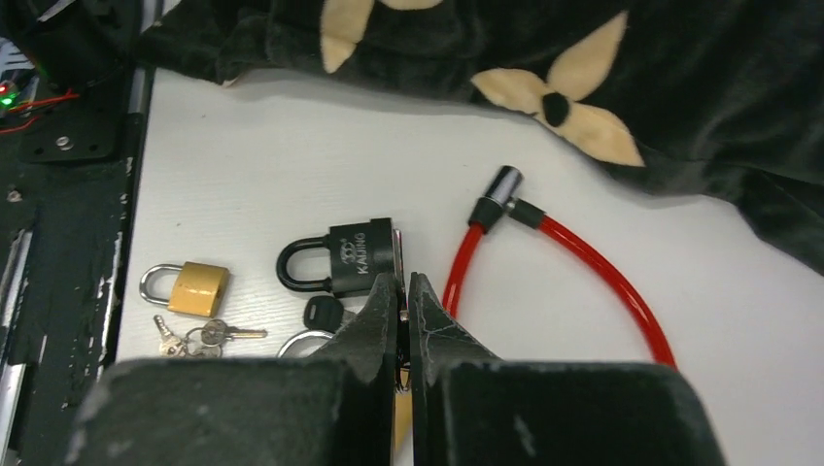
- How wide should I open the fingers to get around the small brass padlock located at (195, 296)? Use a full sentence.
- The width across the small brass padlock located at (195, 296) works out to 3.6 cm.
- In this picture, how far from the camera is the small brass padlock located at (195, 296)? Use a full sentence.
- The camera sees the small brass padlock located at (195, 296) at a depth of 29.3 cm.
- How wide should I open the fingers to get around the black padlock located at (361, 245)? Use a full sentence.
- The width of the black padlock located at (361, 245) is 5.2 cm.
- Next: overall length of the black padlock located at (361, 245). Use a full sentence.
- The real-world length of the black padlock located at (361, 245) comes to approximately 9.1 cm.
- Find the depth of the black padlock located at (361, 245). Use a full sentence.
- The camera is separated from the black padlock located at (361, 245) by 30.2 cm.
